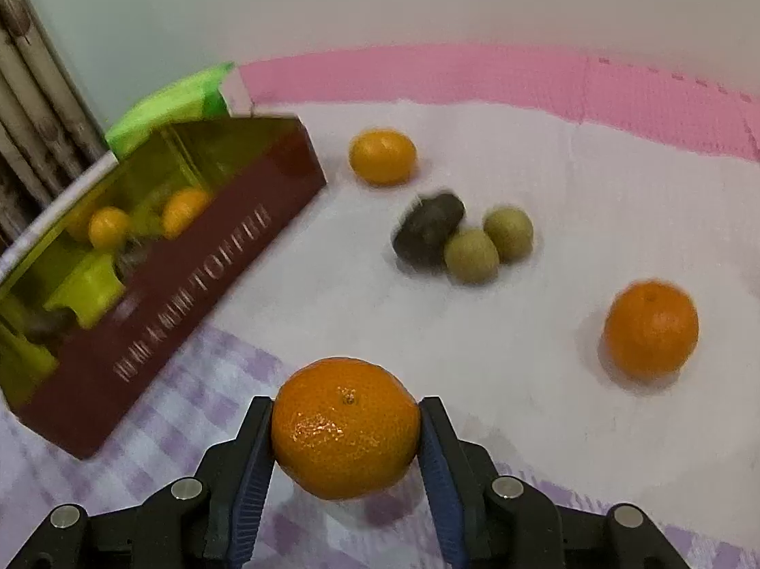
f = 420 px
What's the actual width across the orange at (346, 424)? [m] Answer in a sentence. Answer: To fit around the orange at (346, 424), the fingers should spread 0.038 meters.
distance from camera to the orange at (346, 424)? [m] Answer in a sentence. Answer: By my estimate, the orange at (346, 424) is 0.098 meters from the camera.
